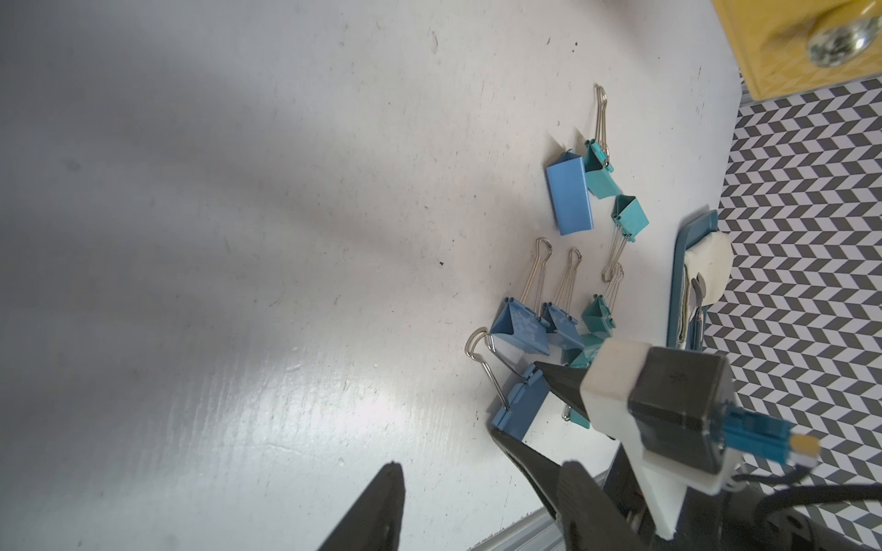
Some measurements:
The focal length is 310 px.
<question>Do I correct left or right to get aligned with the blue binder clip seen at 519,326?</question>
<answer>right</answer>
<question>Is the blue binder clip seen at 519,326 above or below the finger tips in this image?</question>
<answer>above</answer>
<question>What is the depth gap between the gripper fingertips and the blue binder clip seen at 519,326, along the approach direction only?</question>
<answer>~11.7 cm</answer>
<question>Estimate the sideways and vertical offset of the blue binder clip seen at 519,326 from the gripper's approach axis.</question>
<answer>right: 3.6 cm / down: 2.5 cm</answer>
